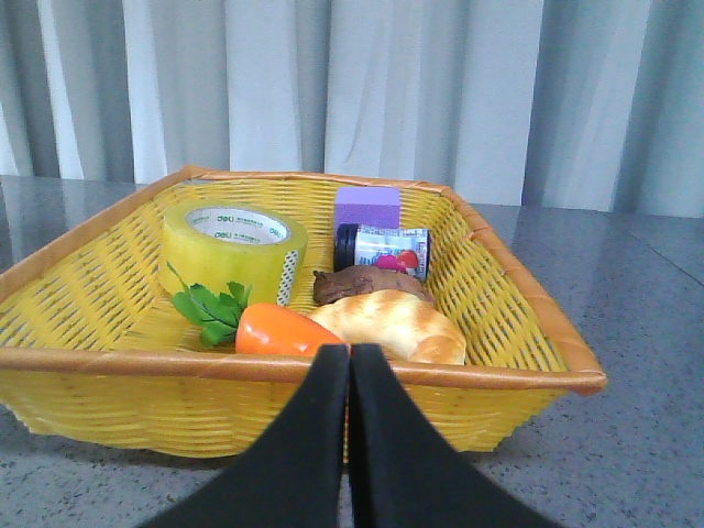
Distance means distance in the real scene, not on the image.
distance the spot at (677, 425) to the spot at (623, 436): 4 cm
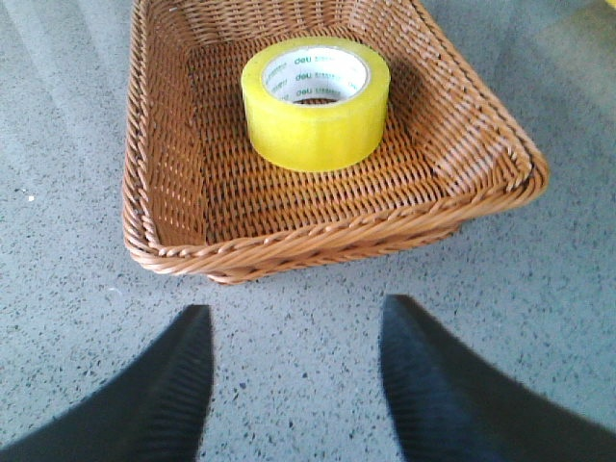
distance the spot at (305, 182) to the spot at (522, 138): 15 cm
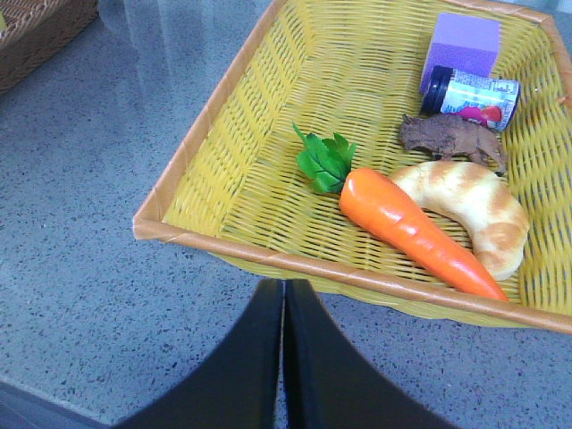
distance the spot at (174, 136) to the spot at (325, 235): 18 cm
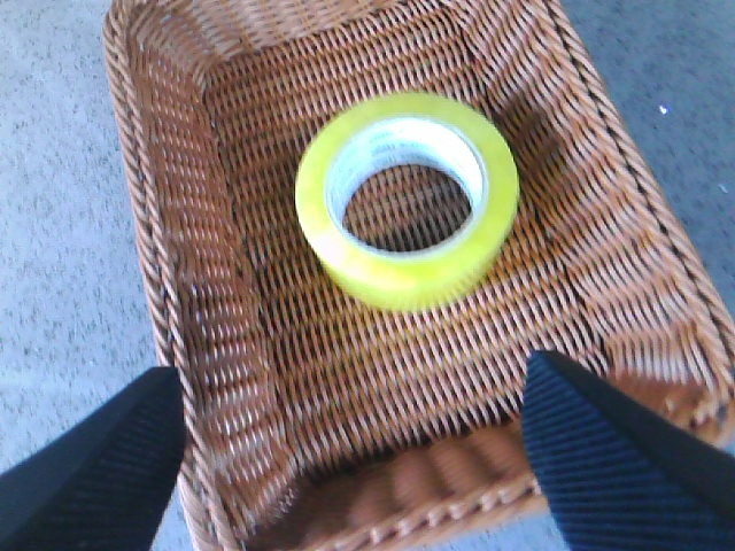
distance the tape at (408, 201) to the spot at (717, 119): 19 cm
